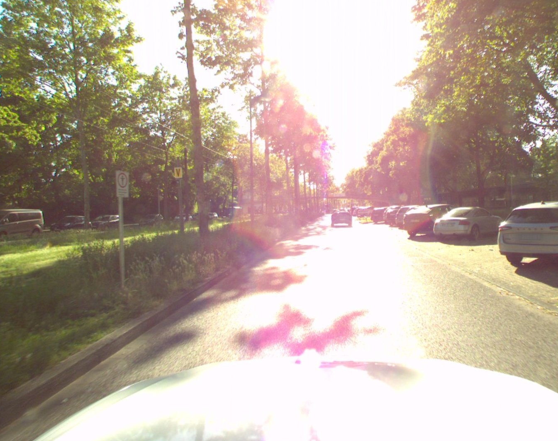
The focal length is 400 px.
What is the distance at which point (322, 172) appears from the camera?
7101cm

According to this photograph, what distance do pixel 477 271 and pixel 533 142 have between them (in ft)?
97.7

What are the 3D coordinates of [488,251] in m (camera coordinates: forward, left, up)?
(12.09, -6.63, -0.95)

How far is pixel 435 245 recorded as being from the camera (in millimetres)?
14919

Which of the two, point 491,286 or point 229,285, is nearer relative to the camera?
point 491,286

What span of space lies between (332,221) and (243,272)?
23007 mm

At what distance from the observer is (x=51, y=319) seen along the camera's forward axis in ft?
17.9

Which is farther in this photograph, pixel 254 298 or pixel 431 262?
pixel 431 262

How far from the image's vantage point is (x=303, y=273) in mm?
9639

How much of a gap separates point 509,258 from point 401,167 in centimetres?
4087

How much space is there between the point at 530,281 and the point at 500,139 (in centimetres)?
2663

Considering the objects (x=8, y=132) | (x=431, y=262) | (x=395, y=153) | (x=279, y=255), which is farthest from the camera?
(x=395, y=153)

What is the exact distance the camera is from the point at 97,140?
136 ft

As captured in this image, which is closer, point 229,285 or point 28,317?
point 28,317

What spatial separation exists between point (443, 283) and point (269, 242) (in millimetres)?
9456

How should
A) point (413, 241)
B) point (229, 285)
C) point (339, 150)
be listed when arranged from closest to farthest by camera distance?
point (229, 285), point (413, 241), point (339, 150)

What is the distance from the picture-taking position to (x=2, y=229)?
95.2 feet

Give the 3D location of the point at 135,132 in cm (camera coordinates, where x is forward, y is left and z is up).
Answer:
(3366, 1131, 702)

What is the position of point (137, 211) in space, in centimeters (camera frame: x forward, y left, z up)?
(6918, 2281, 152)

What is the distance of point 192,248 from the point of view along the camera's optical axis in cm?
957

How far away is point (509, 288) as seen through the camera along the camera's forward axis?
7.00m

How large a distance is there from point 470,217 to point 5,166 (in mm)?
33221

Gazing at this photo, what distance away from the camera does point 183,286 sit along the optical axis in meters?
7.23
